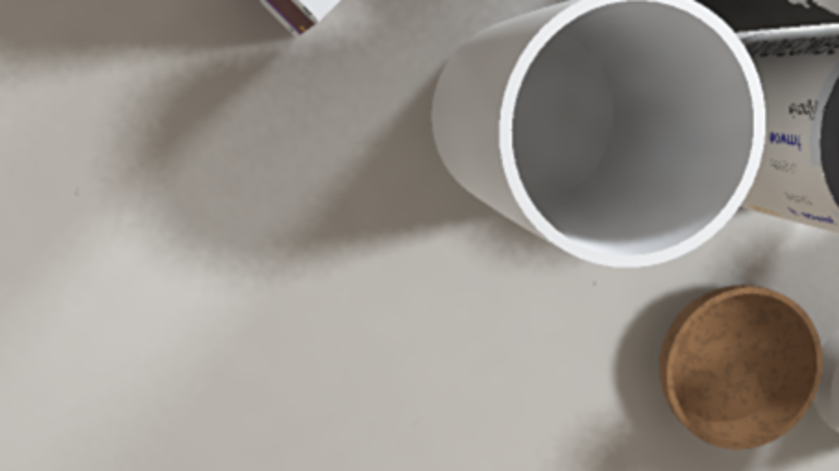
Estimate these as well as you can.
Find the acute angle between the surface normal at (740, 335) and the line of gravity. 0 deg
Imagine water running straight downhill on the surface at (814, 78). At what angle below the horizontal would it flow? 90 deg
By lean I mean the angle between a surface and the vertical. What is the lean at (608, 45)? 2 deg
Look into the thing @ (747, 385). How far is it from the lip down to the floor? 1.5 centimetres
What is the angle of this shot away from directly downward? 14 deg
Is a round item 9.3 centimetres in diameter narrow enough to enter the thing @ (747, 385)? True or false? false
